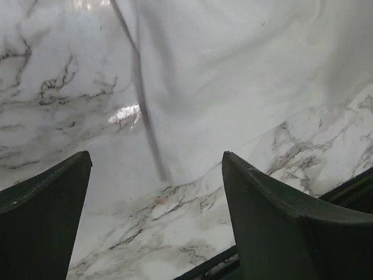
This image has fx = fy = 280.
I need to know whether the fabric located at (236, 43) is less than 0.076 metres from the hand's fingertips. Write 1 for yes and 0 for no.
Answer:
0
